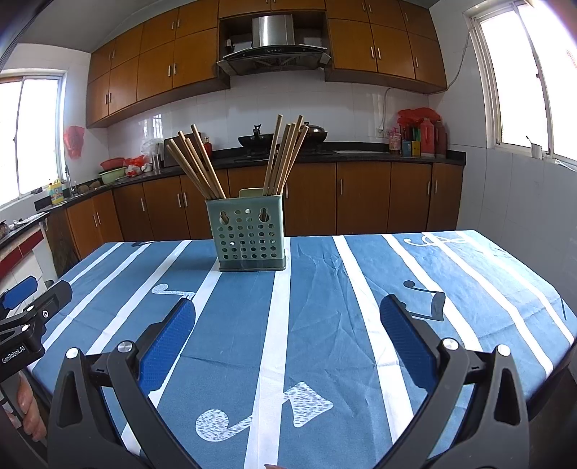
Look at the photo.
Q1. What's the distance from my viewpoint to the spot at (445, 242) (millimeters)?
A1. Maybe 477 mm.

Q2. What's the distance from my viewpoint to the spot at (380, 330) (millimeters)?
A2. Maybe 256 mm.

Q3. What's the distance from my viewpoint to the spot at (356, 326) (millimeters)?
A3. Maybe 269 mm.

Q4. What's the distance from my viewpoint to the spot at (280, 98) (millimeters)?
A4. Maybe 1770 mm.

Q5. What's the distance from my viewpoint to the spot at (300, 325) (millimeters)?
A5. Maybe 281 mm.

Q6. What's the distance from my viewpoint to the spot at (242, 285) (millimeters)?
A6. Maybe 374 mm.

